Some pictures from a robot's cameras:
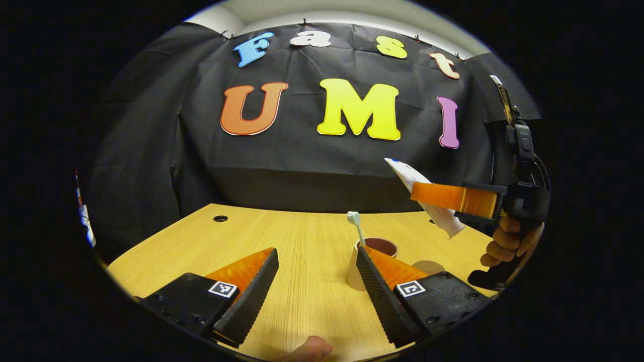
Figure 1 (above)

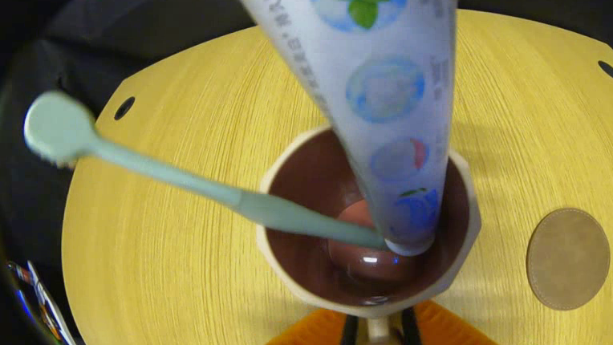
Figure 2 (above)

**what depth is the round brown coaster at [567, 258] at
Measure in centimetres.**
around 13.0 centimetres

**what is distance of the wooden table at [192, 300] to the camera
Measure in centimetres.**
around 23.2 centimetres

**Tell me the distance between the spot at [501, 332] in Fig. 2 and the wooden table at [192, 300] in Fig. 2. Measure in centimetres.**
around 31.1 centimetres

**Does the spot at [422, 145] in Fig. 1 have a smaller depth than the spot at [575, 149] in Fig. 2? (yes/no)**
no

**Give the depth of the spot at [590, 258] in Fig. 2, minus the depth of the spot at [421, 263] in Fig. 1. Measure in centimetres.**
-16.3 centimetres

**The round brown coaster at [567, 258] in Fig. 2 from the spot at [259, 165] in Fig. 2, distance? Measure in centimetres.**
around 33.9 centimetres

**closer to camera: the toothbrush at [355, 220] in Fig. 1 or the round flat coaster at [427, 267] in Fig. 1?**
the toothbrush

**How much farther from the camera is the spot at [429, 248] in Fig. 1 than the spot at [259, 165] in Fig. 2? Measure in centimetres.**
6.0 centimetres

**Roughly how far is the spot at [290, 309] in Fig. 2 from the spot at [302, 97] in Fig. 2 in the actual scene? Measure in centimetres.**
around 26.8 centimetres

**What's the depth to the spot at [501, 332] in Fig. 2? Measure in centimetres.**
around 12.9 centimetres

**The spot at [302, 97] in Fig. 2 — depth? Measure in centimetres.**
around 31.3 centimetres

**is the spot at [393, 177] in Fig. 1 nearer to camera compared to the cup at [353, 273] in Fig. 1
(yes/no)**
no

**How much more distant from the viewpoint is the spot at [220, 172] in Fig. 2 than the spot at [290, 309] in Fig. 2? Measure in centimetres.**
around 9.2 centimetres

